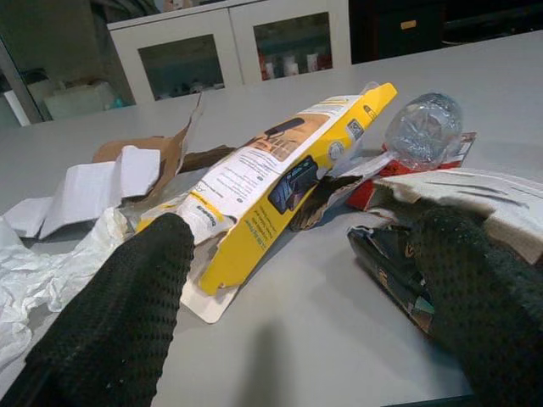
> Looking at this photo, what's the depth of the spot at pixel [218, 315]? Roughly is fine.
About 20 centimetres.
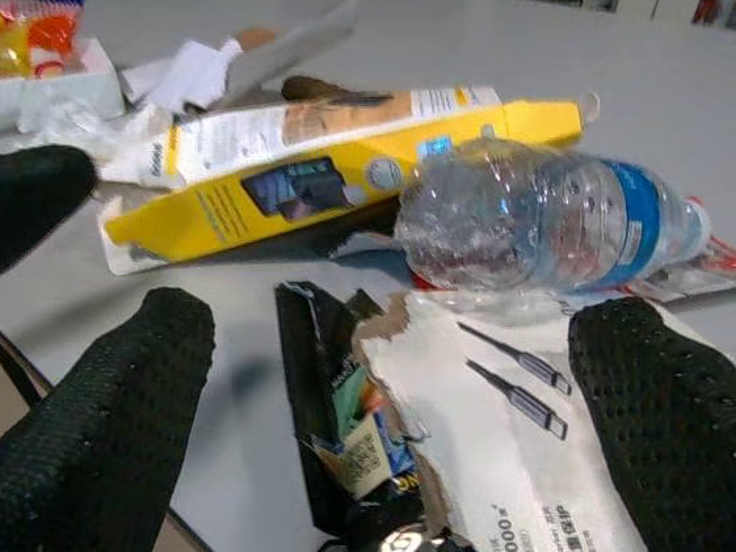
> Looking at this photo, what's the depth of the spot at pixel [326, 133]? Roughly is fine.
About 23 centimetres.
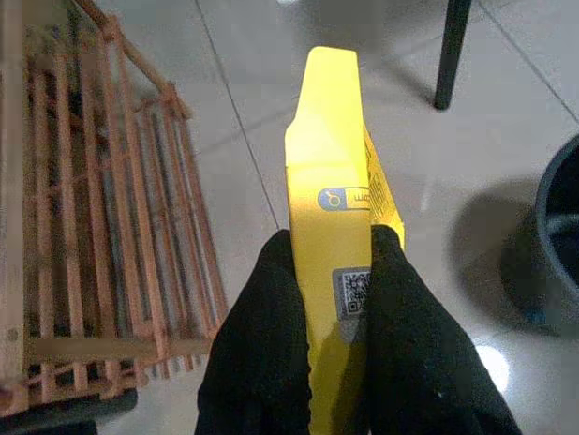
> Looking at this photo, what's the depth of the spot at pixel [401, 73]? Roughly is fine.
About 79 centimetres.
